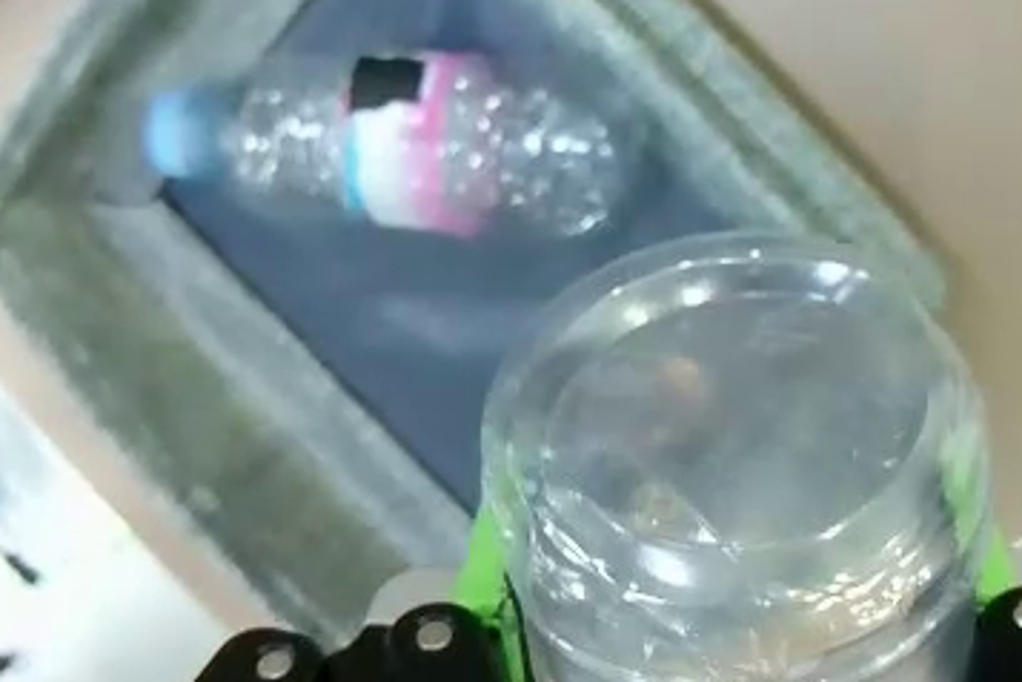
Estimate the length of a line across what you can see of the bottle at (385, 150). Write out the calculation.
Actual size ~ 5.1 cm
Edge pixels: (376, 221), (399, 57)
Size in the image = sqrt((399 - 376)**2 + (221 - 57)**2) = 166 px
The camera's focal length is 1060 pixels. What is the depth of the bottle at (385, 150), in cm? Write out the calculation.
Depth = focal length * actual size / size in the image = 1060 * 5.1 / 166 = 32.6 cm
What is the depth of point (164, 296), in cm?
38.7
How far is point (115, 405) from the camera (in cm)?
33.6
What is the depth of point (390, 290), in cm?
37.9
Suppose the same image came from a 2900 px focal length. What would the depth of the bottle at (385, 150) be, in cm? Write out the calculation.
Depth = focal length * actual size / size in the image = 2900 * 5.1 / 166 = 89.1 cm
